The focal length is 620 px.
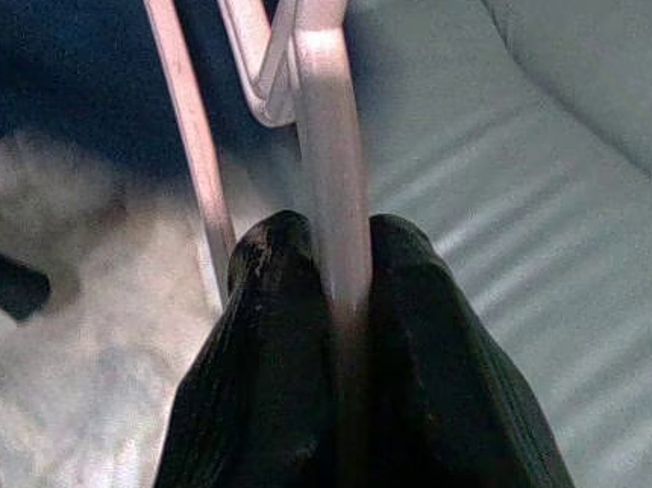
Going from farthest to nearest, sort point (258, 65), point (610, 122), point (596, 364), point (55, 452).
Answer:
point (55, 452) → point (610, 122) → point (596, 364) → point (258, 65)

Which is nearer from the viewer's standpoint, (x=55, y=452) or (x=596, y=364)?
(x=596, y=364)

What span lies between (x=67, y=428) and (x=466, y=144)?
29.59 inches

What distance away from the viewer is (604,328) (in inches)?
13.79

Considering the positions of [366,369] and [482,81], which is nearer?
[366,369]

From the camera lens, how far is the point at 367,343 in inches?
2.87

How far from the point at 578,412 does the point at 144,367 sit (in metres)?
0.697

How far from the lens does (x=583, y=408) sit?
33.4cm

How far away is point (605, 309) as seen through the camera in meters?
0.355

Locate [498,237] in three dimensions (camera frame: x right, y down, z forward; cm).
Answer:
(10.6, -0.5, 38.8)

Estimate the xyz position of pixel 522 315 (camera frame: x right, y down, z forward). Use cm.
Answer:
(11.2, 4.1, 36.3)

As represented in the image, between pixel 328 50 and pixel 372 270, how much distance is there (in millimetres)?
27

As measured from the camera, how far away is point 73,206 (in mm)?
1070

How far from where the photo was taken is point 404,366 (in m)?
0.064

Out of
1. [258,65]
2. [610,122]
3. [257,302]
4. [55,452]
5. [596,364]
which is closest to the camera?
[257,302]

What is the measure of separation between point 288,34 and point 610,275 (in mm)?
340

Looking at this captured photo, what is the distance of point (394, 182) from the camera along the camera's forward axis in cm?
41.7

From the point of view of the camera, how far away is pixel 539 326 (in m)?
0.358

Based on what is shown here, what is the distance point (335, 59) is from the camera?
2.81 inches

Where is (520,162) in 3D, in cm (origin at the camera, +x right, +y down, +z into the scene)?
(12.9, -5.4, 41.3)

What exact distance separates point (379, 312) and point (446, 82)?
1.368 ft

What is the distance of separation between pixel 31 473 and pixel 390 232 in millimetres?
975

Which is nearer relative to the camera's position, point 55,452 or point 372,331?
point 372,331
